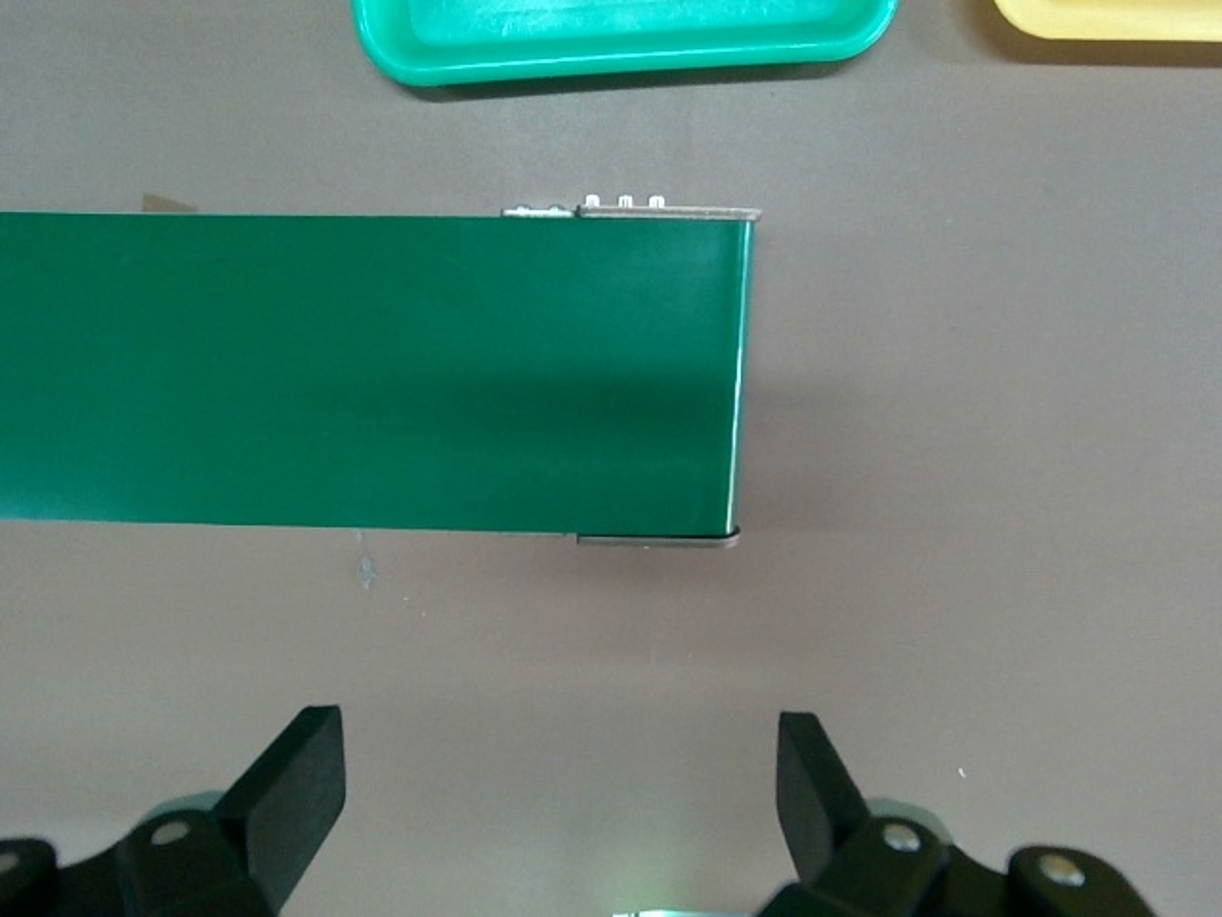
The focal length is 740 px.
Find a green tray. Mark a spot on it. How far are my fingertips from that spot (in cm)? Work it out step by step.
Where the fingertips would meet: at (567, 730), depth ≈ 16.4 cm
Green tray: at (430, 42), depth ≈ 36.2 cm
Ahead = object depth - fingertip depth = 36.2 - 16.4 = 19.8 cm
Right of the fingertips ≈ -8.1 cm
Down from the fingertips ≈ -26.7 cm
Total distance = √(ahead² + right² + down²) = √(19.8² + (-8.1)² + (-26.7)²) = 34.2 cm
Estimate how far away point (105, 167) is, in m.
0.39
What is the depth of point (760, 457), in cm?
42.5
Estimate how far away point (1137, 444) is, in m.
0.42
